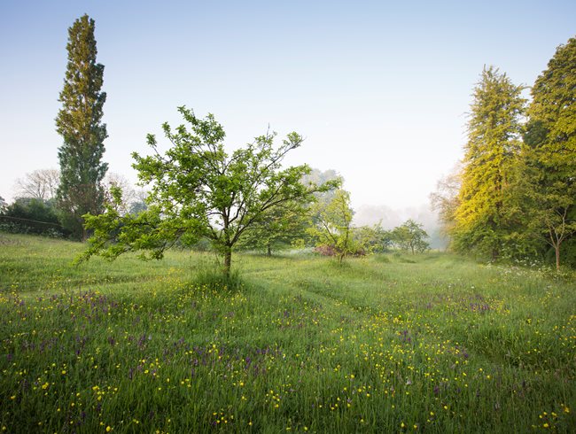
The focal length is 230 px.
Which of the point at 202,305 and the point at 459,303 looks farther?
the point at 459,303

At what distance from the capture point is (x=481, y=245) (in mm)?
21328

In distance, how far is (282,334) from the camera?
16.6ft

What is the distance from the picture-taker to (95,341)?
153 inches

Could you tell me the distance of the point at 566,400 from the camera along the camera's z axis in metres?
2.98

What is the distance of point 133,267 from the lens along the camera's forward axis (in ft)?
43.1

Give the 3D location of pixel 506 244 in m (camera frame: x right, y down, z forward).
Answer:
(19.15, 2.37, 20.28)

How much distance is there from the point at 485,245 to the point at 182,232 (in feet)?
82.4

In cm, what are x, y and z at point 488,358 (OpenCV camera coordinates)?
(412, 290, 475)

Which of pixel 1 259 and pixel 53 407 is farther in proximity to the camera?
pixel 1 259

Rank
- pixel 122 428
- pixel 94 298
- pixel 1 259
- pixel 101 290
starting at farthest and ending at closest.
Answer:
pixel 1 259 > pixel 101 290 > pixel 94 298 > pixel 122 428

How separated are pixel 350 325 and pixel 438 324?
8.69ft

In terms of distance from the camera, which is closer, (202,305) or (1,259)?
(202,305)

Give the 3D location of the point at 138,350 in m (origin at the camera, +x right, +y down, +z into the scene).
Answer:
(-2.46, 2.20, 3.82)

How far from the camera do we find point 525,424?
258 cm

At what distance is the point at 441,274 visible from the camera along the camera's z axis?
1567 cm

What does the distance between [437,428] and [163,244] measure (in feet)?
24.9

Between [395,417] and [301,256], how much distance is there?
27804 mm

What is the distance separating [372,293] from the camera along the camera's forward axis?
1006cm

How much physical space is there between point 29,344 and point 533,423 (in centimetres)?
684

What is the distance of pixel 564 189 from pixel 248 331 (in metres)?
22.3

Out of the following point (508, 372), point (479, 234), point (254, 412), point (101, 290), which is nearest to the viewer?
point (254, 412)

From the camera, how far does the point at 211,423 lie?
8.03 feet
